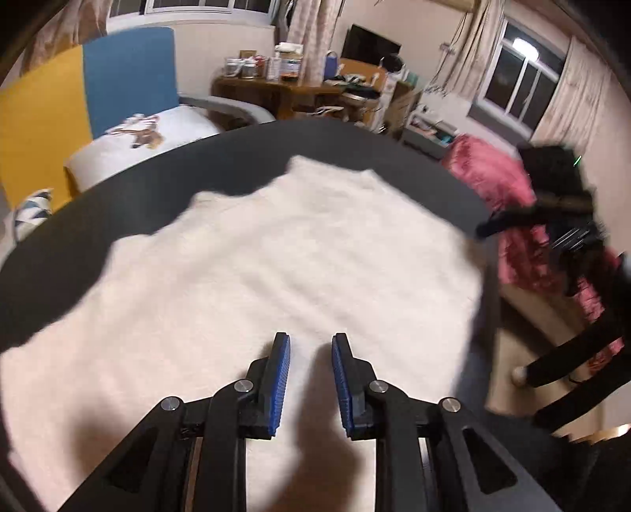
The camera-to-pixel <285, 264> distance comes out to 175 mm.
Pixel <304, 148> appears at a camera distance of 395 mm.
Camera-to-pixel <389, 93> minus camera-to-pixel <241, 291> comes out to 1510 mm.
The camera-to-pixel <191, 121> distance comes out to 605 mm.
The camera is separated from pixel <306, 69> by 1124 mm.
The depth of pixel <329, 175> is 271 mm.
